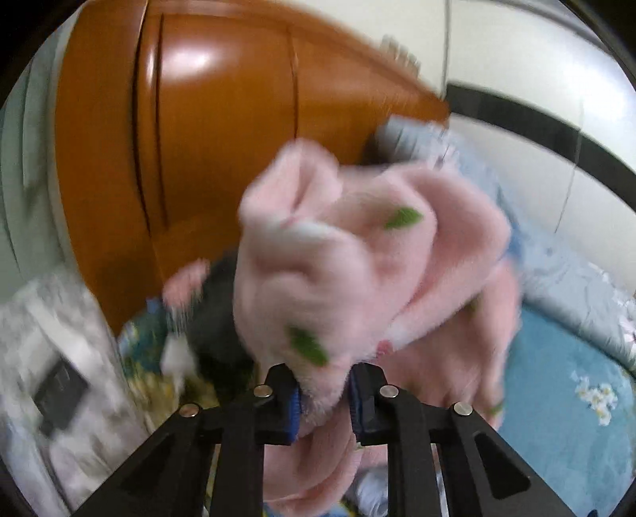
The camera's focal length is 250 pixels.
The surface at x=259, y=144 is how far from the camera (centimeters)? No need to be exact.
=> 36 cm
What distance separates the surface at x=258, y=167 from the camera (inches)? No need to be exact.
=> 15 in
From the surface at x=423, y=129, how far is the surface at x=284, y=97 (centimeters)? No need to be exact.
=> 41 cm
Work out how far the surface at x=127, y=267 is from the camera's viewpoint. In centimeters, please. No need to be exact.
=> 27 cm
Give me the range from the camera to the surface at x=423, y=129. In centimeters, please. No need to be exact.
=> 54 cm
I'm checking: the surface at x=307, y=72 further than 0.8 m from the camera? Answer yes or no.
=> no
